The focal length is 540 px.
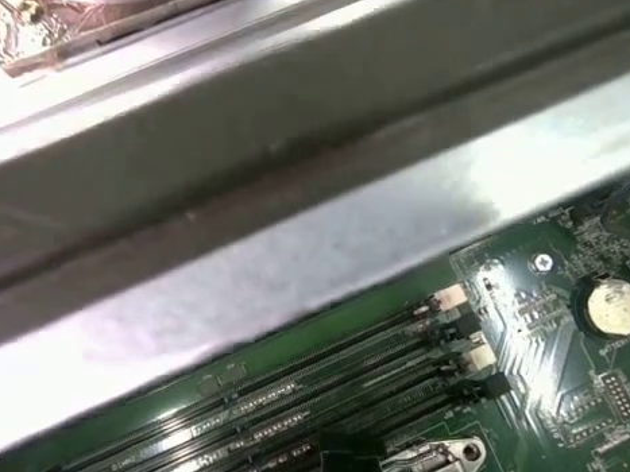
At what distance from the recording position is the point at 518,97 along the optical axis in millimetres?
40

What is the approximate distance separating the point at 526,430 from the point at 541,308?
0.140ft

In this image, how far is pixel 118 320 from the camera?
1.39 inches

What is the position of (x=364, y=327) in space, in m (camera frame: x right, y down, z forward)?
(0.017, 0.031, 0.183)

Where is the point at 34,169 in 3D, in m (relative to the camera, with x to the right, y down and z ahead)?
(-0.019, -0.005, 0.036)

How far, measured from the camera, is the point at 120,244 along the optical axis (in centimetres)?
3.6

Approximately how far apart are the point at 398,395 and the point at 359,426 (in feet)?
0.055

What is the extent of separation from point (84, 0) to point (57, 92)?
0.040 metres

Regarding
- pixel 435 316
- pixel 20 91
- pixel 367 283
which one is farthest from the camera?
pixel 20 91

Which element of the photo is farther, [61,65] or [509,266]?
[61,65]

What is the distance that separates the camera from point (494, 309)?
0.614 feet

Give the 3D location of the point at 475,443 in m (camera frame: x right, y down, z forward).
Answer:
(0.054, 0.070, 0.177)

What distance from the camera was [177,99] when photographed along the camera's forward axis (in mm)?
38

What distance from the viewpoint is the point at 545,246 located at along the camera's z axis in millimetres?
192

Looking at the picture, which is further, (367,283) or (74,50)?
(74,50)

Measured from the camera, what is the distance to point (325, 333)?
184 mm

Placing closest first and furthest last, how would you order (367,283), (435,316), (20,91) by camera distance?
(367,283), (435,316), (20,91)

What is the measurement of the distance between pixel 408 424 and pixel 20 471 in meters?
0.130

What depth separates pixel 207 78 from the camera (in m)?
0.038

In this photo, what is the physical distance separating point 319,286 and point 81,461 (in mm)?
173

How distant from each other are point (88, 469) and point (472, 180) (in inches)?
7.04

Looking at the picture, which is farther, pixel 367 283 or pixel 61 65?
pixel 61 65

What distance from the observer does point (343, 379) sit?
0.590ft
